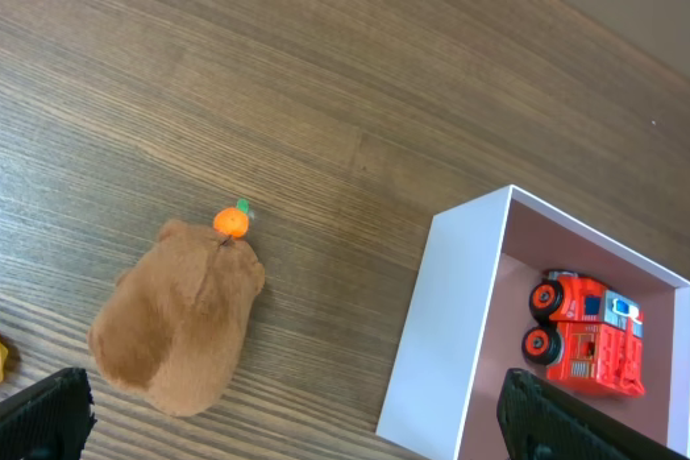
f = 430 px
Input: If a robot cleared objects in order of distance from the camera, nearest first, would the brown plush be cleared before the red toy truck?
Output: Yes.
Input: If a robot that mixes up left and right were told to grab the one on the left in this view, which of the red toy truck or the brown plush would it grab?
Output: The red toy truck.
Input: If some code reports x(the red toy truck) < x(the brown plush) for this photo, which way across the image, left or right, does its x-axis run?
Output: Left.
Input: If both were identical tools, which would look smaller to this wrist camera, the brown plush or the red toy truck?
Output: The red toy truck.
